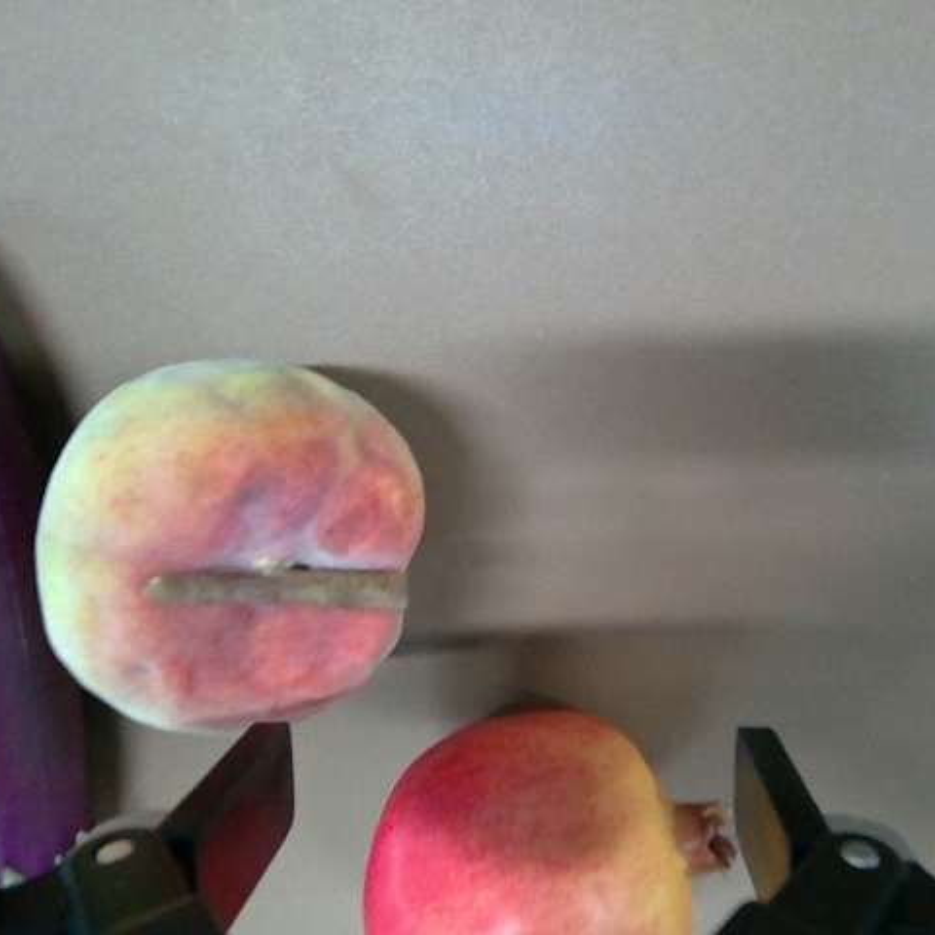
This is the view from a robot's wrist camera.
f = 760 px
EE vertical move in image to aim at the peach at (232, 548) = up
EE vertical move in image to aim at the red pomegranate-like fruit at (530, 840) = down
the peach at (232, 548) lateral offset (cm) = left by 5
